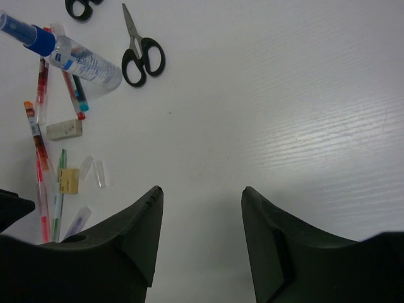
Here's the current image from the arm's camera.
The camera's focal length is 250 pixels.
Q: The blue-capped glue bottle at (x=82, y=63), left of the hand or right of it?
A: left
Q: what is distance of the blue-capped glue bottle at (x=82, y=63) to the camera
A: around 25.5 cm
